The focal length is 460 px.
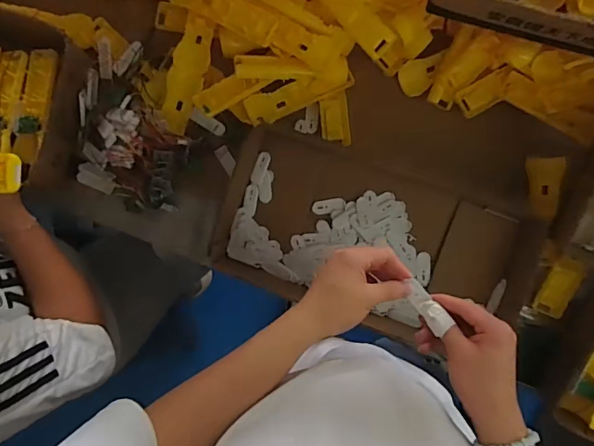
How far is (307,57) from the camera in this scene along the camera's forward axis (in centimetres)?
65.2

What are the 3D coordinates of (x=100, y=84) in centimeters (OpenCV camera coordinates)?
(-29.7, -21.0, 69.3)

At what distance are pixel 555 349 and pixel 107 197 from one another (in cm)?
69.2

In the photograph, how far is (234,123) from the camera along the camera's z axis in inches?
27.30

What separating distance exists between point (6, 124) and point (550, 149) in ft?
2.584

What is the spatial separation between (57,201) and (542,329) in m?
0.787

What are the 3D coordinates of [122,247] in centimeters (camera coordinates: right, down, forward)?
(-34.6, 4.9, 90.6)

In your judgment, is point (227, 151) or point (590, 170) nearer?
point (590, 170)

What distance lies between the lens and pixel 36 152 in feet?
2.160

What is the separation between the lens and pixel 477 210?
66.4 centimetres

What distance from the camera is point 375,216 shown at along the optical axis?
67.7 cm

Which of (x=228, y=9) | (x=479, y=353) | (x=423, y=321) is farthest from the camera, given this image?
(x=228, y=9)

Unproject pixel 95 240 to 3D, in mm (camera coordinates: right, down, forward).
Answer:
(-389, 33, 883)

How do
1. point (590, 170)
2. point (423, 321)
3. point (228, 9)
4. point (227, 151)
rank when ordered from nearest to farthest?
point (423, 321)
point (590, 170)
point (228, 9)
point (227, 151)

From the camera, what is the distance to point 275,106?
0.682m

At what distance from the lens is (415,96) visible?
0.695 metres

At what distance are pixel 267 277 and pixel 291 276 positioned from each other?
0.036 meters

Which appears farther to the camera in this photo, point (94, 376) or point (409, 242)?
point (409, 242)

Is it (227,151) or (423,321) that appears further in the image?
(227,151)

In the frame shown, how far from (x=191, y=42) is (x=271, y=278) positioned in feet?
1.194

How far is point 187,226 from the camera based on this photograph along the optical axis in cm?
72.9

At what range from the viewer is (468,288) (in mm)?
671

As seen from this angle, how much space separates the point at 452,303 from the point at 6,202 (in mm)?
541
